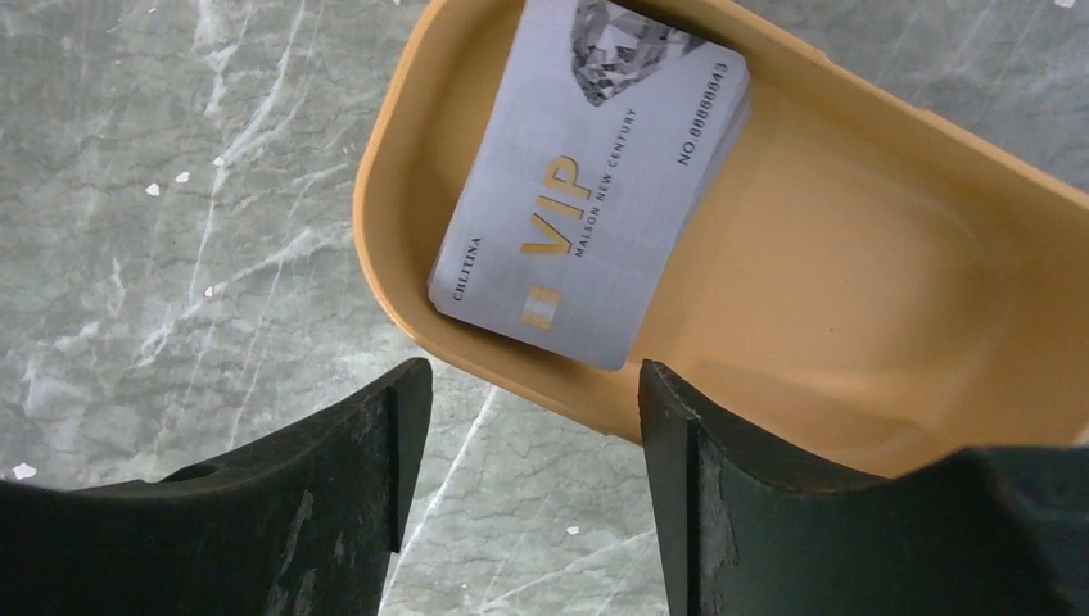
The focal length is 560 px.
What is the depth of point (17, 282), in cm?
18.4
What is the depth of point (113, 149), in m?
0.17
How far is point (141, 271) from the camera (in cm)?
18.1
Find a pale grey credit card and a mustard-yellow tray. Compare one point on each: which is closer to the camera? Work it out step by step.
Pale grey credit card: at (622, 102), depth ≈ 13.4 cm
Mustard-yellow tray: at (871, 304), depth ≈ 17.3 cm
Comparison: 13.4 < 17.3
Closer to the camera: pale grey credit card
